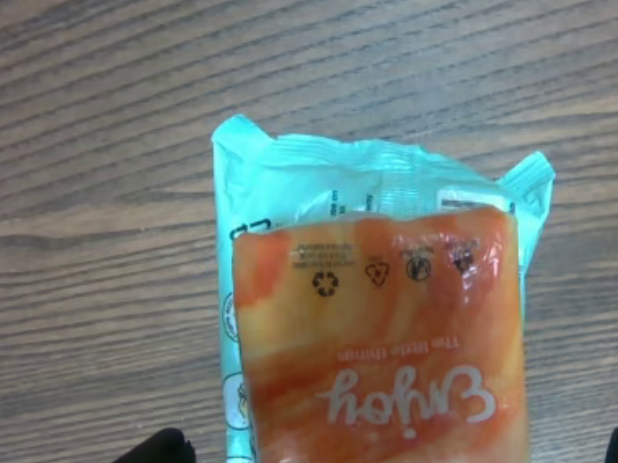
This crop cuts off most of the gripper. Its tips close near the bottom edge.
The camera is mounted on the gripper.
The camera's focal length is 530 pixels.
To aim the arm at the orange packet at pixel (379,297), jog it 1 millimeter to the left and 27 millimeters up.
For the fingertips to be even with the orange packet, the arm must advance 12 millimeters.
